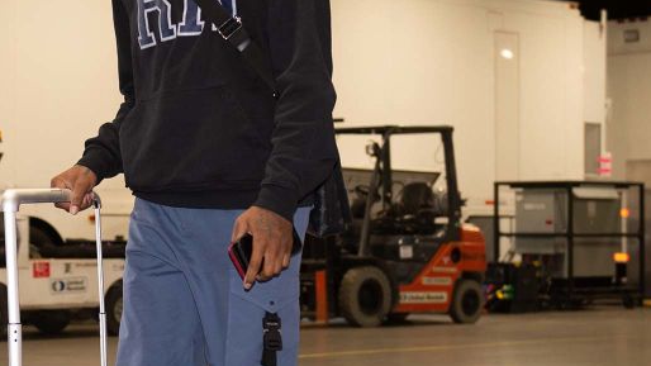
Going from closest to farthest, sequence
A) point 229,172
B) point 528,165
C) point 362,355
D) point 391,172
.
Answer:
point 229,172, point 362,355, point 391,172, point 528,165

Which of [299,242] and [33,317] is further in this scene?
[33,317]

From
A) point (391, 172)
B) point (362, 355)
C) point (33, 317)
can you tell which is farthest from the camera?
point (391, 172)

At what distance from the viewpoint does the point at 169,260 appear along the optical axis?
12.8 ft

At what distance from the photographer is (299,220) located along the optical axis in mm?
3991

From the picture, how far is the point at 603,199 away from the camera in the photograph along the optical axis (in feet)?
77.4

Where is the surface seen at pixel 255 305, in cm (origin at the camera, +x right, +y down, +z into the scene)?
(-16, 27, 378)

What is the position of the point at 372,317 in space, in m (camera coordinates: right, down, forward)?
(0.51, 1.46, 18.64)

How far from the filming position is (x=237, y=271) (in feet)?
12.4

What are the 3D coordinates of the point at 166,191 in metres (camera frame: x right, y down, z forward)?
(-0.36, 0.02, 3.91)

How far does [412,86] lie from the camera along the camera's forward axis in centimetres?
2128

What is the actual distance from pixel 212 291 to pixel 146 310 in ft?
0.53

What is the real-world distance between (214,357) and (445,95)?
18104mm

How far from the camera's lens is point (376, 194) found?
19.3 m

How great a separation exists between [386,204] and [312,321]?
5.12 ft

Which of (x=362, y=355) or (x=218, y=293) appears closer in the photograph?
(x=218, y=293)

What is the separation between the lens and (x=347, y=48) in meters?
20.4

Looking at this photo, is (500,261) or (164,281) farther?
(500,261)

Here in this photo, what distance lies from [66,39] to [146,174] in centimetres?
1379

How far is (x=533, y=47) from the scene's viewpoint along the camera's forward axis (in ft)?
76.5

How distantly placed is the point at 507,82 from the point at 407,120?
2167 millimetres

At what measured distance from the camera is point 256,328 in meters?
3.79

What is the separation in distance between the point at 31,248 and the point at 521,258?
30.1 ft
